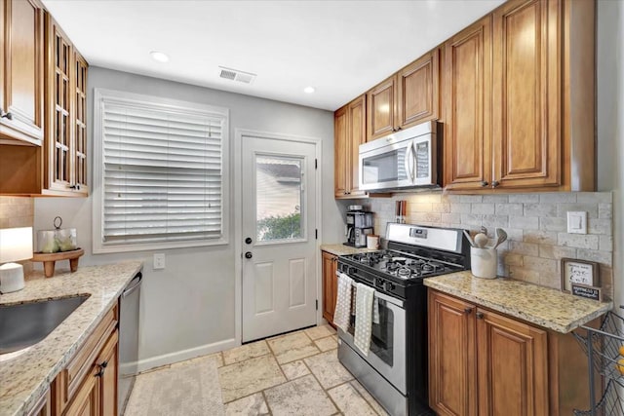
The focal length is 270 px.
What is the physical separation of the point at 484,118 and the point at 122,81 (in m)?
2.73

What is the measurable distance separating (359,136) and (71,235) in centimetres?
255

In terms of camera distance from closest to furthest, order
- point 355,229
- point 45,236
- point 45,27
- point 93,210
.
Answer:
point 45,27
point 45,236
point 93,210
point 355,229

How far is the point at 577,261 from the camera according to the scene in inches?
56.7

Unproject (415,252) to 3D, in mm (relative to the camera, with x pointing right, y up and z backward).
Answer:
(934, -404, -2418)

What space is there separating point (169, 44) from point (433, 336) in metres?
2.63

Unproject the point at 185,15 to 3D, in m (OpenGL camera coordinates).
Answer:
(-0.75, 1.14, -1.59)

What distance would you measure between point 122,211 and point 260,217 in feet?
3.91

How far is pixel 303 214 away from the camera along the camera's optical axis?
3.04 m

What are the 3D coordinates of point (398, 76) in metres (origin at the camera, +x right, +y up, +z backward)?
(0.72, 1.10, -2.24)

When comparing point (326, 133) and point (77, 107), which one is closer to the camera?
point (77, 107)

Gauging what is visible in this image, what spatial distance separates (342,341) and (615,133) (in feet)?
7.21

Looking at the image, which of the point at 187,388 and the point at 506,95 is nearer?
the point at 506,95

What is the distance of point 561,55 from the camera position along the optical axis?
1299 mm

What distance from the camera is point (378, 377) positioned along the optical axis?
6.26 ft

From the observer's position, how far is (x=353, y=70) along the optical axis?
88.7 inches

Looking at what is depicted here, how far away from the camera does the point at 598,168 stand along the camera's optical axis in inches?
54.0

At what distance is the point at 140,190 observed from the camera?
2.30 meters

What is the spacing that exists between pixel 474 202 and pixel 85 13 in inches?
111

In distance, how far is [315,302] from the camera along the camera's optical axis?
3080 mm

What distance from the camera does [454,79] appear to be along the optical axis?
1.80m

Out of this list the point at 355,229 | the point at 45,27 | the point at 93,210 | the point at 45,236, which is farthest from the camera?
the point at 355,229

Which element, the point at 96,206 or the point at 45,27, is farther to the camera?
the point at 96,206
